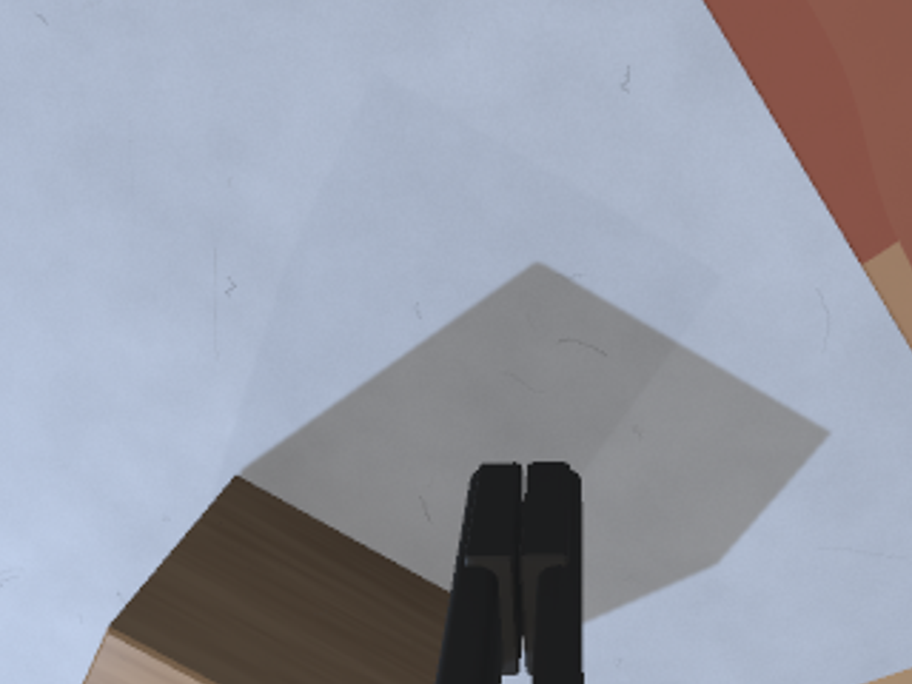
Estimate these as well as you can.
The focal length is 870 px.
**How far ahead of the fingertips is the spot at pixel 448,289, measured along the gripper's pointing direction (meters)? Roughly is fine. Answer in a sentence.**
Measured along the approach axis, the fingertips are short of the spot at pixel 448,289 by 0.07m.

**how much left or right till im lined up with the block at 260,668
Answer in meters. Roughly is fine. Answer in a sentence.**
To line the gripper up with the block at 260,668, it needs to move 0.06m to the left.

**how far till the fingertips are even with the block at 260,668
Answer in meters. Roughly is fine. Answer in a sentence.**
The approach depth from the fingertips to the block at 260,668 is about 0.02m.

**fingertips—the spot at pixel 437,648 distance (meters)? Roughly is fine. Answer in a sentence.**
From the fingertips, the distance to the spot at pixel 437,648 comes to 0.10m.

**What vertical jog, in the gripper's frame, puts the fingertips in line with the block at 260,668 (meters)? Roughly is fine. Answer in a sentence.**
Relative to where the jaws point in the wrist view, the block at 260,668 is 0.06m down.

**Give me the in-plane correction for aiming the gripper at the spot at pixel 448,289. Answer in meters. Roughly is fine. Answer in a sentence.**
Aligning the claw with the spot at pixel 448,289 in the gripper frame takes 0.02m to the left and 0.01m up.

